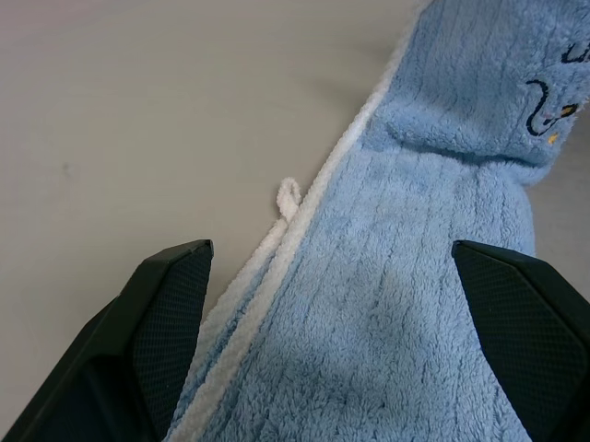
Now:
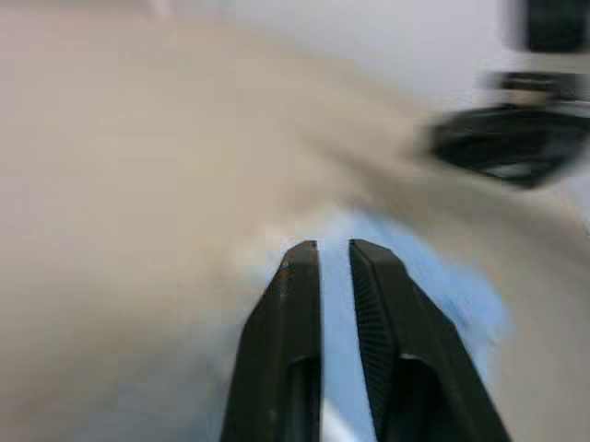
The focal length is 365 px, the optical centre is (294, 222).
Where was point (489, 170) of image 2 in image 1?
moved
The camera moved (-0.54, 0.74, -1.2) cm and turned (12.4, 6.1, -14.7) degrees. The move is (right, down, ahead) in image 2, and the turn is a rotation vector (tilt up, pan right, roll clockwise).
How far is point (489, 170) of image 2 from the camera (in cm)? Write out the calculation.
In image 1: it moved, so can't triangulate
Estimated depth ≈ 18.7 cm
